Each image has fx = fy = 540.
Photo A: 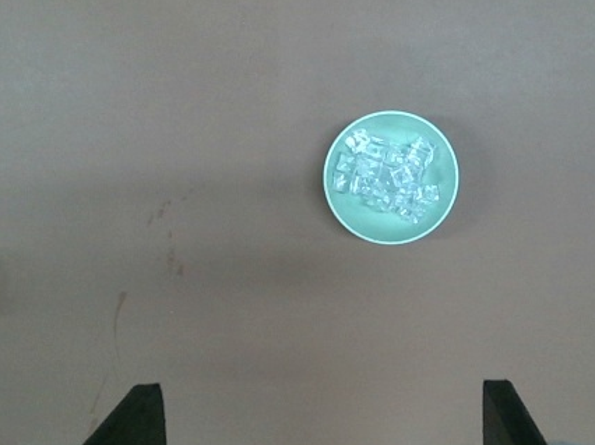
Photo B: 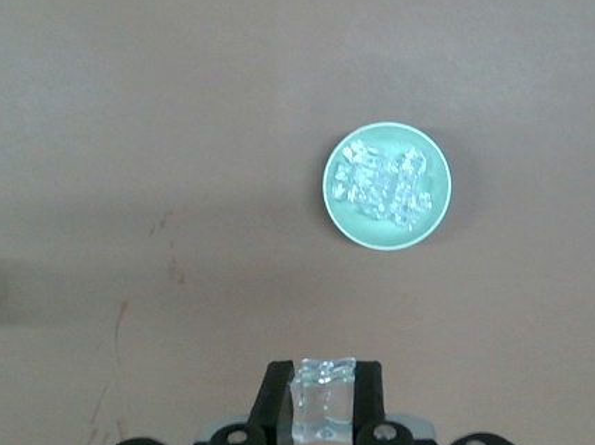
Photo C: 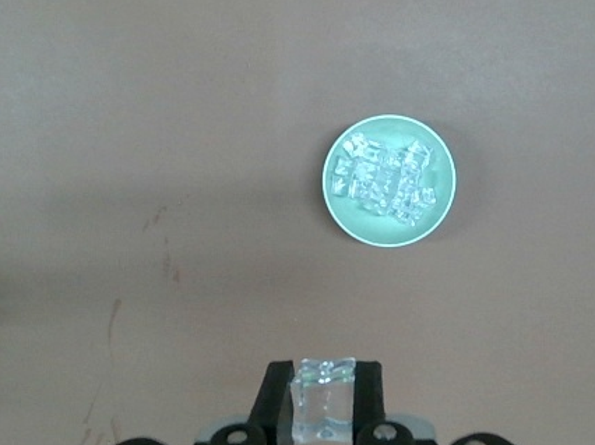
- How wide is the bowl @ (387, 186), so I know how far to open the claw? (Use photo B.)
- Around 13.8 cm across.
